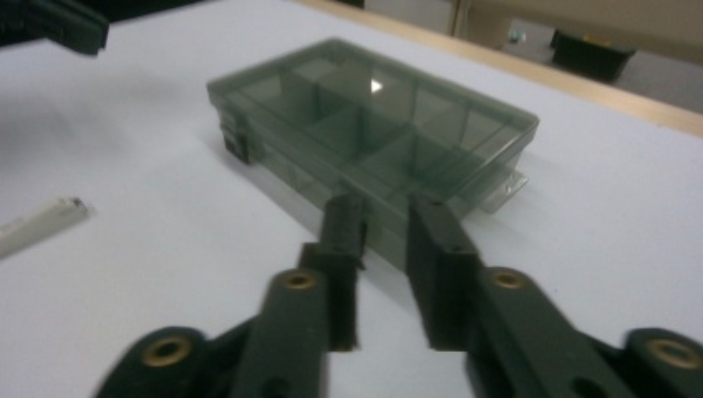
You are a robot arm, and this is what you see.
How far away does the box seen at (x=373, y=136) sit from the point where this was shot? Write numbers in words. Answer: ten inches
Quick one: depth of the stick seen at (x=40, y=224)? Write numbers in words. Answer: nine inches
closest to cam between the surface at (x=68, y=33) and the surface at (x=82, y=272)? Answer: the surface at (x=82, y=272)
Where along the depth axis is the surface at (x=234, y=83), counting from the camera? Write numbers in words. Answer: eleven inches
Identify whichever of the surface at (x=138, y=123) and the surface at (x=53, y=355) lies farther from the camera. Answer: the surface at (x=138, y=123)
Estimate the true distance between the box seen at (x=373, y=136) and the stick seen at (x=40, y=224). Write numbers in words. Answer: nine inches
